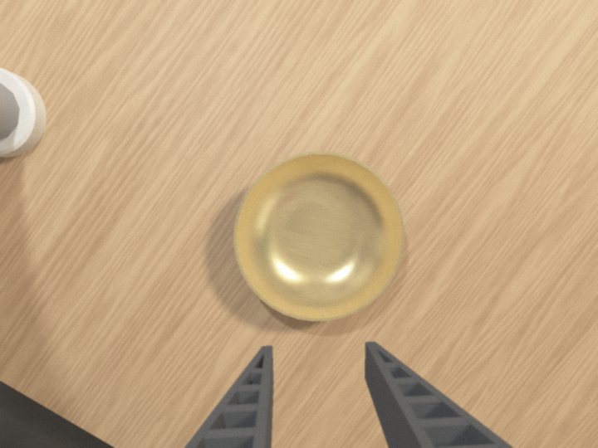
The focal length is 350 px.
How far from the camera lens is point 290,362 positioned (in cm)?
42.0

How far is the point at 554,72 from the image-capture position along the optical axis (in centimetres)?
40.4

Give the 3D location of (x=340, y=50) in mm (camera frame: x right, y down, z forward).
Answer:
(47, -193, 387)

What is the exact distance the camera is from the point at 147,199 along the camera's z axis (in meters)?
0.39

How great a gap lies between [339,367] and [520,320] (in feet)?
0.76

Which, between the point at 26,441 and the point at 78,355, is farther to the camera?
the point at 26,441

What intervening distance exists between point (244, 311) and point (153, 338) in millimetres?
110

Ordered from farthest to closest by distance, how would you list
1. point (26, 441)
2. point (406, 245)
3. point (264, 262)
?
point (26, 441)
point (406, 245)
point (264, 262)

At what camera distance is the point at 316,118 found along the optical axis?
1.289ft

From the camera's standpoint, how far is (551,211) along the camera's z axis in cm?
42.1

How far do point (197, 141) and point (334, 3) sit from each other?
213 millimetres

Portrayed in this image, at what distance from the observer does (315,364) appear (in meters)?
0.42

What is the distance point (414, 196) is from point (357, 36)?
19.0 cm

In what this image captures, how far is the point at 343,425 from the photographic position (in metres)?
0.43

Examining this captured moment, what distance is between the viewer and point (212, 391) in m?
0.42

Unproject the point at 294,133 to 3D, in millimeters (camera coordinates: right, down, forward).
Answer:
(-5, -102, 393)

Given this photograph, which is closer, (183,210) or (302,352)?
(183,210)
